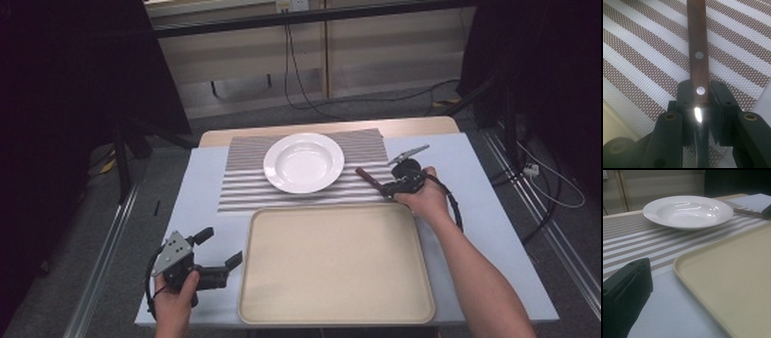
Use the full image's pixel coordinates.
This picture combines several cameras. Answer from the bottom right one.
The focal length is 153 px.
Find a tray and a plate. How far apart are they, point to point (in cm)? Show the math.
Tray: pixel (768, 275), depth ≈ 23.6 cm
Plate: pixel (688, 210), depth ≈ 42.7 cm
Offset across the image ≈ 21.6 cm
Depth offset = 42.7 − 23.6 = 19.1 cm
Total distance = √(offset across the image² + depth offset²) = √(21.6² + 19.1²) = 28.8 cm
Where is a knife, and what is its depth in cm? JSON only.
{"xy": [747, 213], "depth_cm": 45.9}
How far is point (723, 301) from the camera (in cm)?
19.1
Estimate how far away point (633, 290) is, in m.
0.072
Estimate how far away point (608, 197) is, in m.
1.260
